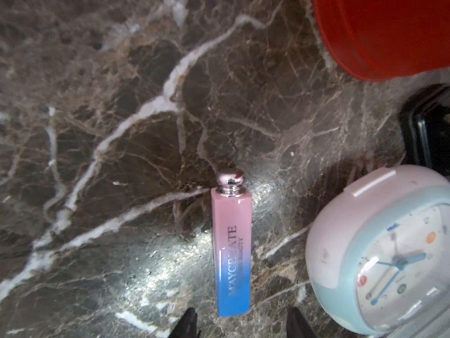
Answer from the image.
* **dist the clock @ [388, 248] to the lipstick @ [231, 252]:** 9.7 centimeters
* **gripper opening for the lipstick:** 2.0 centimeters
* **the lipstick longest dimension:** 8.0 centimeters
